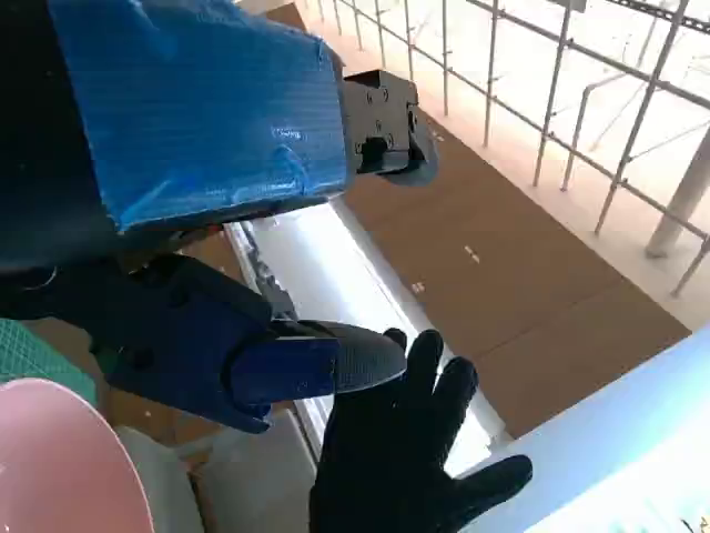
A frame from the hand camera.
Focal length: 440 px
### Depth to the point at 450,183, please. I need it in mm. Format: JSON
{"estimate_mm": 2852}

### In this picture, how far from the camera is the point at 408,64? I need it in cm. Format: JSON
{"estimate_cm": 379.0}

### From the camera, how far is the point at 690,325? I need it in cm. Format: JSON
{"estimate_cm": 206.9}

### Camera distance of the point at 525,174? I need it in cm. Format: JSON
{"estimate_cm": 296.3}

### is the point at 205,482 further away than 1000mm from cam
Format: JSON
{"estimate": true}

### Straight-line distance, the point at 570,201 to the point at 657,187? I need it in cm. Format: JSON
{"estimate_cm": 45.3}

